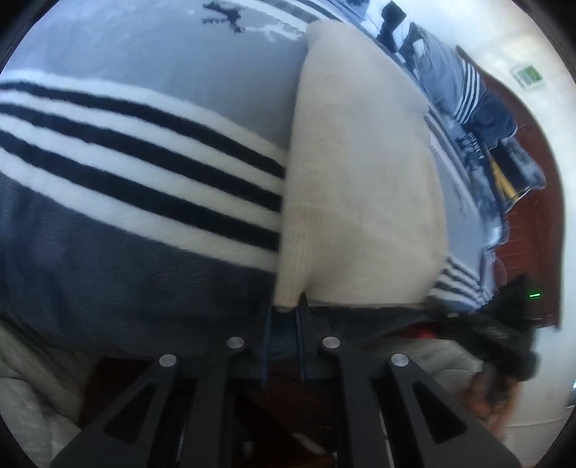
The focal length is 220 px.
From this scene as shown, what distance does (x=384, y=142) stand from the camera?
0.590 ft

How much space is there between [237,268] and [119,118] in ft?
0.374

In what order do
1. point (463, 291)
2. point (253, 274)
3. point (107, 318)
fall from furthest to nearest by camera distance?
point (463, 291), point (253, 274), point (107, 318)

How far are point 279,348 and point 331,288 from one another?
5.1 cm

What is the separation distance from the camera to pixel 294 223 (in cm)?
12.4

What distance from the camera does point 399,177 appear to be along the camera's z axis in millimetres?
192

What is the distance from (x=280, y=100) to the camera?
0.153 metres

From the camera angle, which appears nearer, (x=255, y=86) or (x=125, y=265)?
(x=125, y=265)

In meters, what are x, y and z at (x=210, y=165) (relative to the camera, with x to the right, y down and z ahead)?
(-0.041, -0.042, 0.113)

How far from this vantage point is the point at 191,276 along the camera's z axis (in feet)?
0.354

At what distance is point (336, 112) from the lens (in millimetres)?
147

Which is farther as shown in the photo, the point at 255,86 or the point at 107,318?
the point at 255,86

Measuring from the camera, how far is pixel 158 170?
0.319 feet

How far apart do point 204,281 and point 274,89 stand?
0.156 metres

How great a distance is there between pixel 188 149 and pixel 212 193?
30 millimetres

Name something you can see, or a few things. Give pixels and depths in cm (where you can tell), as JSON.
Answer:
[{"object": "dark wooden headboard", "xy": [536, 216]}, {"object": "cream knitted garment", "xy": [364, 173], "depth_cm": 15.5}]

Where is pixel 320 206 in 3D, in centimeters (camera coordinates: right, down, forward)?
(2.1, -2.1, 12.9)

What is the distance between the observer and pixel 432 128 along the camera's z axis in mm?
451
